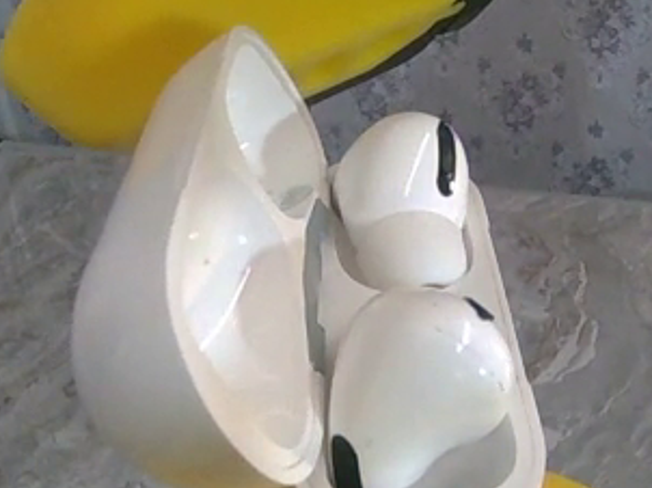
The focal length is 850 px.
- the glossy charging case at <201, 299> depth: 60mm
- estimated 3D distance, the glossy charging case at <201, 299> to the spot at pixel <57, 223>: 558mm
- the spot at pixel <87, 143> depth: 98mm
